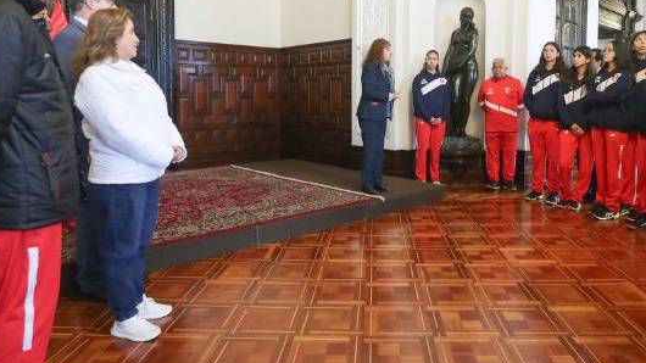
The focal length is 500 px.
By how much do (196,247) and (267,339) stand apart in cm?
124

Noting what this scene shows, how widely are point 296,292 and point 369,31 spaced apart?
440cm

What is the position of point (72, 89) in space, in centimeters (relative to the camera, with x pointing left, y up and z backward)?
(109, 41, -230)

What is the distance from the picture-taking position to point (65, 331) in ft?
8.05

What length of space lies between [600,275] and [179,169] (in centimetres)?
514

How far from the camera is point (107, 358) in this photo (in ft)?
7.18

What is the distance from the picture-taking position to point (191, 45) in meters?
6.76

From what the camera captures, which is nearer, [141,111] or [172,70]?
[141,111]

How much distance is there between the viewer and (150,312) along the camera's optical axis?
101 inches

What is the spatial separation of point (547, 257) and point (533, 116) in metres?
2.18

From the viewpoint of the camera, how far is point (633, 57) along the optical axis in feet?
13.4

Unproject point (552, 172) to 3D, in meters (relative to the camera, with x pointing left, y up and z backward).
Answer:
(-2.36, 0.09, -4.88)

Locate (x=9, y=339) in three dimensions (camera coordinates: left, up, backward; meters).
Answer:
(0.95, -0.48, -1.67)

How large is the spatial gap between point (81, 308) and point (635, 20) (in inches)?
427

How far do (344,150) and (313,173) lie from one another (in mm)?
839

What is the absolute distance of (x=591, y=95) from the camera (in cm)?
426

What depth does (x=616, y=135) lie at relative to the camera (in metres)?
4.12

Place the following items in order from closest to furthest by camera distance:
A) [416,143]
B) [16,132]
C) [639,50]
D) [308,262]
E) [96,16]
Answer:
[16,132]
[96,16]
[308,262]
[639,50]
[416,143]

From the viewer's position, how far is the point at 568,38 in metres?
6.81

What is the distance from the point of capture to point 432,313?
2.49 metres

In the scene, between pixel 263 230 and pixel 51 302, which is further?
pixel 263 230

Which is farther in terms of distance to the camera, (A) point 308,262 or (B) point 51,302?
(A) point 308,262

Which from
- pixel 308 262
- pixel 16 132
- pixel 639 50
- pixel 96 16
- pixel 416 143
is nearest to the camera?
pixel 16 132
